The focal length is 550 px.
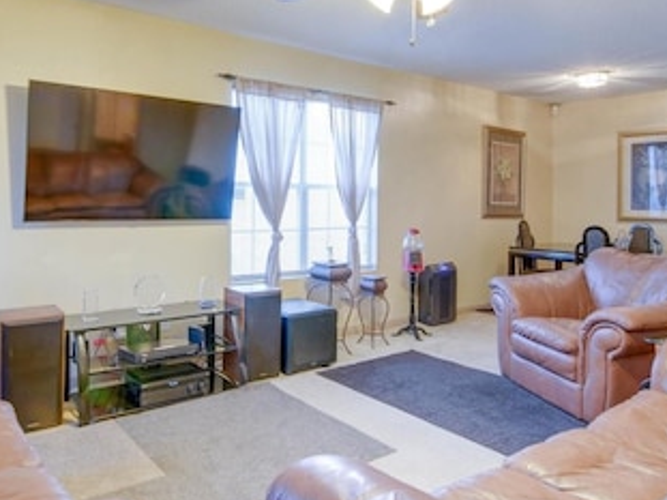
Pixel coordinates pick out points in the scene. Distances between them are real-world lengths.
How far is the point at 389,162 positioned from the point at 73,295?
3.27 metres

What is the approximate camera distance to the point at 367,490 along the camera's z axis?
3.89 ft

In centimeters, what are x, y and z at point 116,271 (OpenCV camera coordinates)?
(-152, 14, 368)

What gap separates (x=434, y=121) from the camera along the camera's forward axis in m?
5.98

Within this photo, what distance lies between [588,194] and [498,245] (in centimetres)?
133

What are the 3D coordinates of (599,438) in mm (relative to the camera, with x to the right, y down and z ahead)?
(859, 613, 2077)

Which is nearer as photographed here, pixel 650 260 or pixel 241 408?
pixel 241 408

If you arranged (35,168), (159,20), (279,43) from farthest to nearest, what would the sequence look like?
1. (279,43)
2. (159,20)
3. (35,168)

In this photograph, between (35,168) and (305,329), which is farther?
(305,329)

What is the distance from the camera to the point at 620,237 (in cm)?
680

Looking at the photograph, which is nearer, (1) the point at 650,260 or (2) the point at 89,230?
(2) the point at 89,230

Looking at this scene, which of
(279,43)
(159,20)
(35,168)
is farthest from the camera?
(279,43)

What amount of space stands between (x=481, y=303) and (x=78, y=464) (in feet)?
16.7

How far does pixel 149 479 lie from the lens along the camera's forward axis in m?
2.51

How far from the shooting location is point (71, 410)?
3221mm

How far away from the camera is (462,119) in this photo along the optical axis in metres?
6.31

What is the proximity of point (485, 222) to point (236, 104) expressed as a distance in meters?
3.66

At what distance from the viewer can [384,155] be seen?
550 centimetres

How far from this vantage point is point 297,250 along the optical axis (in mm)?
4927

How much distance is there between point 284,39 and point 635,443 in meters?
3.51

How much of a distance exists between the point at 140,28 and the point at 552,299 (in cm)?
347

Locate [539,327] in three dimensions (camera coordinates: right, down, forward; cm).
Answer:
(125, 46, 378)

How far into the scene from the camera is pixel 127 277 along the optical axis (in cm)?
373
